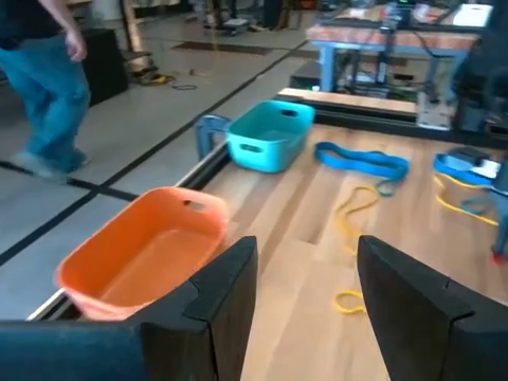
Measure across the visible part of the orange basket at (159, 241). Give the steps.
Actual size ≈ 16.1 cm
Edges: (78, 306), (214, 197)
Size in the image = √((214 − 78)² + (306 − 197)²) = 174 px
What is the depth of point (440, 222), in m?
0.427
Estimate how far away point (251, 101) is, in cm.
319.5
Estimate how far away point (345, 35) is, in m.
1.523
